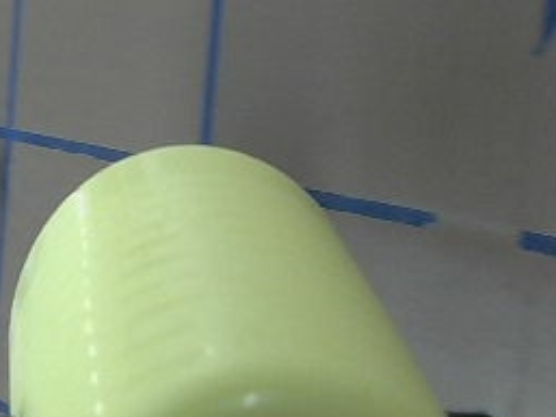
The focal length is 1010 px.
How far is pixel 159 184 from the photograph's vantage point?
175 mm

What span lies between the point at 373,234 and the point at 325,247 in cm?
46.3

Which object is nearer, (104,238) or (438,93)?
(104,238)

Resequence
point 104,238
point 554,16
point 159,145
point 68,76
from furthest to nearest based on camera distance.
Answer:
point 68,76, point 159,145, point 554,16, point 104,238

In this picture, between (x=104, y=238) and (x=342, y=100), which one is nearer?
(x=104, y=238)

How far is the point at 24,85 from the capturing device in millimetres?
847

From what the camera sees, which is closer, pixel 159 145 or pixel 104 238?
pixel 104 238

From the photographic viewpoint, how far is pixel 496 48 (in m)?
0.568

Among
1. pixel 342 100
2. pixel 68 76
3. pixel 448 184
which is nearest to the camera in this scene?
pixel 448 184

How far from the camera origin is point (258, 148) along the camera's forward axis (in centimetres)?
68.1

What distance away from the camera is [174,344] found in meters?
0.133

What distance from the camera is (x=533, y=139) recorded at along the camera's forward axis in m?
0.558

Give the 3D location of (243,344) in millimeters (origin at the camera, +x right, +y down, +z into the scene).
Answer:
(-5, 17, 130)

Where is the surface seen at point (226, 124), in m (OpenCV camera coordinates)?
(-0.036, -0.058, 0.699)

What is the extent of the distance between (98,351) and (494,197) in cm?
45.6

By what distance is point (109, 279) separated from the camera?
0.507 ft

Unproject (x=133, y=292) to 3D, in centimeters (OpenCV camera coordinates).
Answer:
(-2.1, 1.2, 14.8)

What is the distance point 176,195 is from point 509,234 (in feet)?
1.390

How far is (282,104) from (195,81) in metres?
0.083

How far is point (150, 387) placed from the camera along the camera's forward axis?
0.127 meters

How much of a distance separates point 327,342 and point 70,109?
0.703 m

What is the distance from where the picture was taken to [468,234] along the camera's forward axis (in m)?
0.585

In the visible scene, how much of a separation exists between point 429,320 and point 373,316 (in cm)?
46.0
